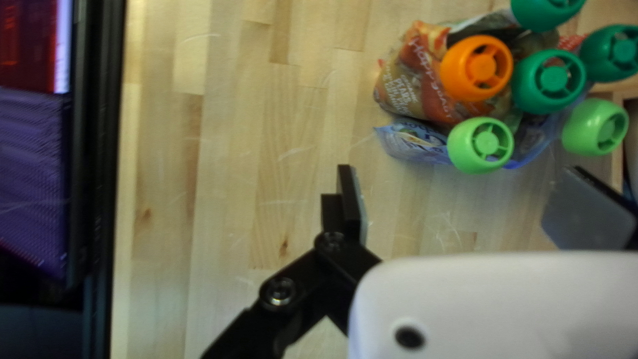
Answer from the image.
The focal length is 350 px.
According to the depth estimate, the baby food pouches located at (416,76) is 24cm from the camera.
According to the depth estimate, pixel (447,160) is 25cm from the camera.
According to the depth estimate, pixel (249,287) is 35cm from the camera.
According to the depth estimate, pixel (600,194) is 12cm from the camera.
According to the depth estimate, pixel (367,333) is 7cm from the camera.
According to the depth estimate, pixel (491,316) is 7cm from the camera.
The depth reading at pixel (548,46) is 19cm.
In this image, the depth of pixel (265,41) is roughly 32cm.
